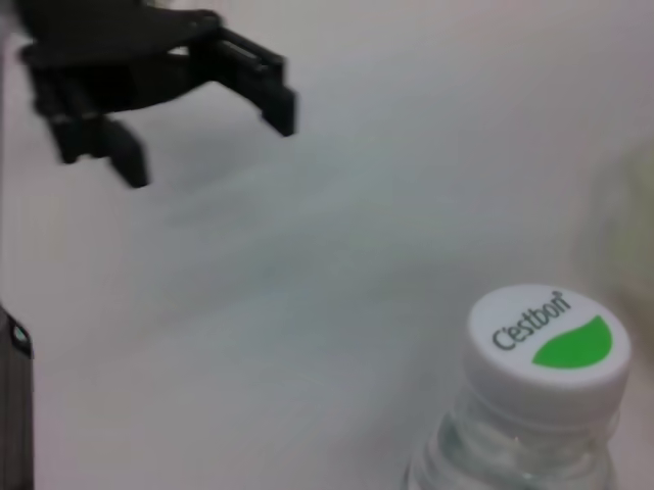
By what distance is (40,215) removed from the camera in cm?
47.2

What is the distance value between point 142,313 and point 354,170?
17.3 centimetres

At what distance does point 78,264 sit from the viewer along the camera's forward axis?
43.3 centimetres

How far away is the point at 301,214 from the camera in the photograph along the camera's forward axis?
423 millimetres

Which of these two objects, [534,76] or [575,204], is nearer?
[575,204]

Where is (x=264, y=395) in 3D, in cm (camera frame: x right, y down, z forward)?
(-3.8, 8.2, 34.0)

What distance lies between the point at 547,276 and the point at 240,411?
0.618ft

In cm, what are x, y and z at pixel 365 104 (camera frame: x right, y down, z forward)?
(2.5, -11.1, 48.6)

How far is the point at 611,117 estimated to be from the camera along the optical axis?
0.427m

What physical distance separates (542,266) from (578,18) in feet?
0.831

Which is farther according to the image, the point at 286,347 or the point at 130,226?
the point at 130,226

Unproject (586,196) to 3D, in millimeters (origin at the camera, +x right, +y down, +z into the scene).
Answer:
(157, -31, 388)

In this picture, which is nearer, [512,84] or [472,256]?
[472,256]

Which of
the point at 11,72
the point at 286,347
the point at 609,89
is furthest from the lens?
the point at 11,72

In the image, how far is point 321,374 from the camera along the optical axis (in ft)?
1.122

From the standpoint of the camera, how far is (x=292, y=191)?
1.442 feet

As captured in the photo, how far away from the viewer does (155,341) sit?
1.239 feet

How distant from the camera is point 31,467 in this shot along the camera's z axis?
336mm

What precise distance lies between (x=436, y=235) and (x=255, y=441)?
0.166m

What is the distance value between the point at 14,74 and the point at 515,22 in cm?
47.3

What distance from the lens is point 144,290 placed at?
40.6 centimetres

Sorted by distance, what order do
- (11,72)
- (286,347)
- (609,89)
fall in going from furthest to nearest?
(11,72) → (609,89) → (286,347)

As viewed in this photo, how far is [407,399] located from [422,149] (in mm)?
193
